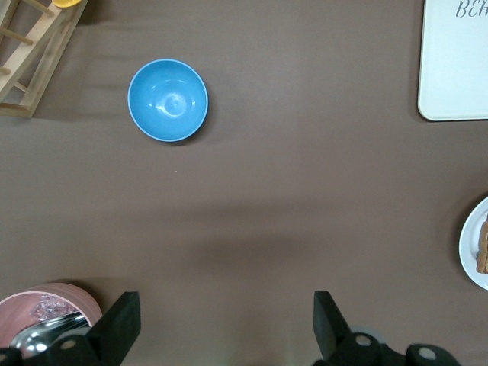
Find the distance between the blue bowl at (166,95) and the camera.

52.3 centimeters.

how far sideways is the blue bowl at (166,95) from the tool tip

13.2 centimeters left.

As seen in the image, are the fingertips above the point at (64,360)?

Yes.

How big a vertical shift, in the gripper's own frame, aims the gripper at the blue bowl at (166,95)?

19.1 centimeters up.

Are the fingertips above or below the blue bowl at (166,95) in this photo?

Below.

